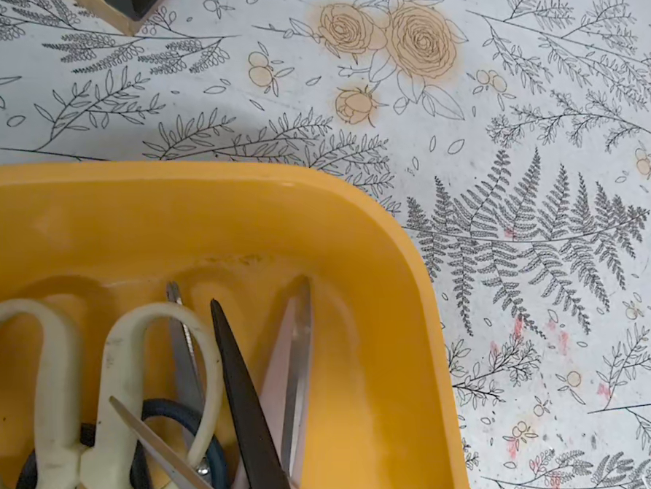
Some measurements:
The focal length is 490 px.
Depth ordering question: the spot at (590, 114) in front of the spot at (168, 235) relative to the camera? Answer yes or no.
no

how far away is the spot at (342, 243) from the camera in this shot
0.193 meters

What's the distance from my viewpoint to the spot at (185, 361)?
0.200 meters

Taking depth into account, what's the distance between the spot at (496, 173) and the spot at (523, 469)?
0.146 meters

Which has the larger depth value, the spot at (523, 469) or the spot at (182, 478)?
the spot at (523, 469)

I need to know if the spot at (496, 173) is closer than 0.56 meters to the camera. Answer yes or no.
yes

